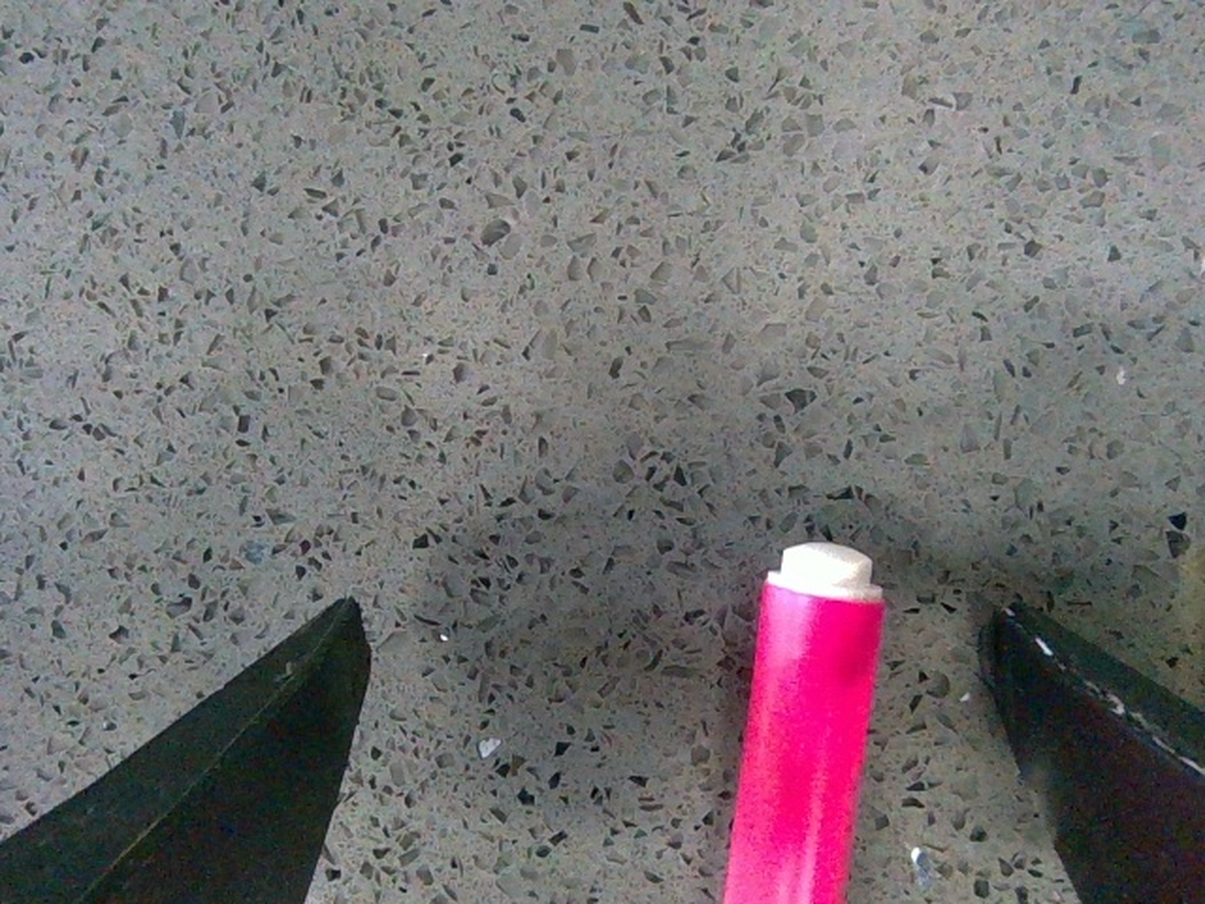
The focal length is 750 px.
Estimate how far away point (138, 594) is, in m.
0.117
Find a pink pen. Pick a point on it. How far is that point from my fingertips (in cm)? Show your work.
Where the fingertips would meet: at (662, 629), depth ≈ 10.0 cm
Pink pen: at (821, 603), depth ≈ 9.0 cm
Ahead = object depth - fingertip depth = 9.0 - 10.0 = -1.0 cm
Right of the fingertips ≈ 1.8 cm
Down from the fingertips ≈ -0.5 cm
Straight-line distance = √(ahead² + right² + down²) = √((-1.0)² + 1.8² + (-0.5)²) = 2.1 cm
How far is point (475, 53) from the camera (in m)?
0.115
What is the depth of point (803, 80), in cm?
10.7
